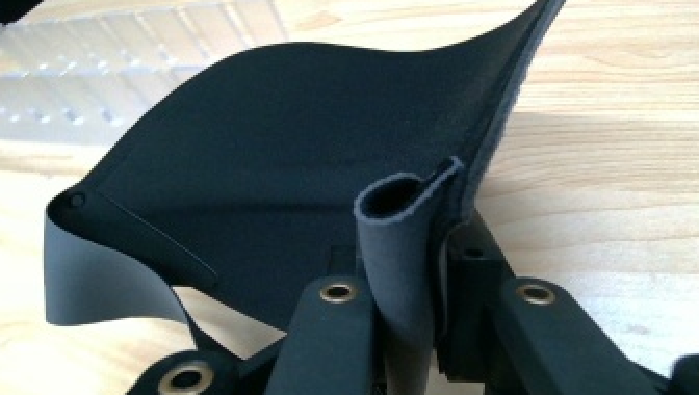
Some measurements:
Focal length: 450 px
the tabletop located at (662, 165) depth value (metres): 0.19
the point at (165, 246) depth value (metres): 0.18
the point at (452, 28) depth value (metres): 0.31
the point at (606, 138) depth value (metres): 0.21
